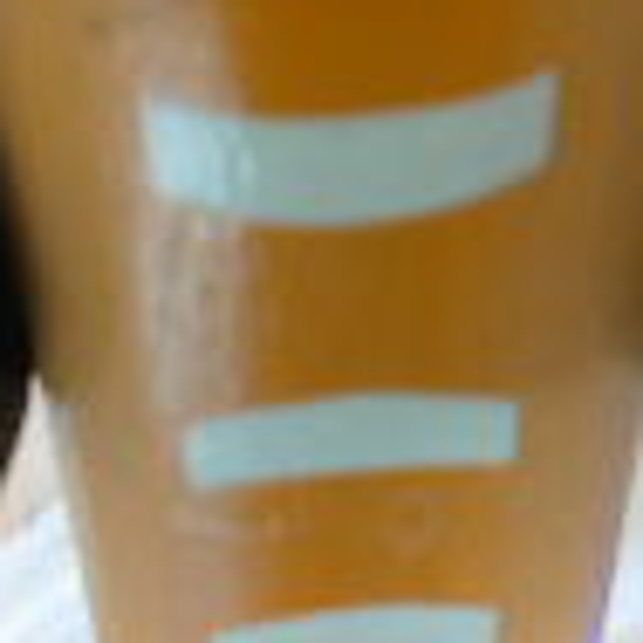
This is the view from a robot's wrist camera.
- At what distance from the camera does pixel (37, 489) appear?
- roughly 266 millimeters
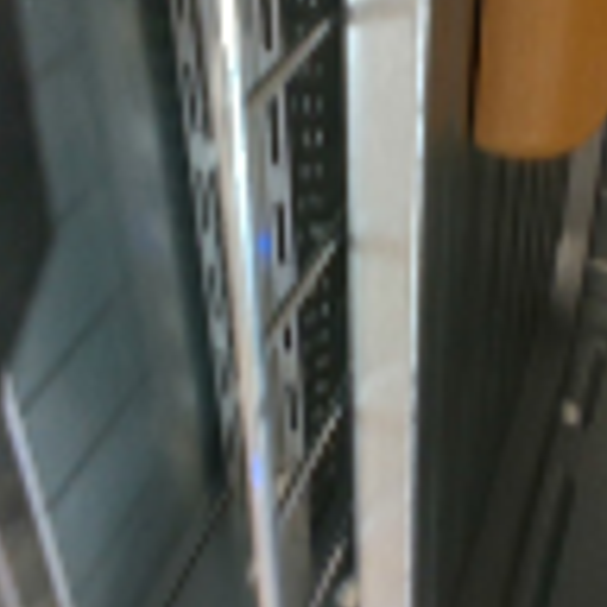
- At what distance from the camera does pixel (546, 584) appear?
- roughly 232 millimeters
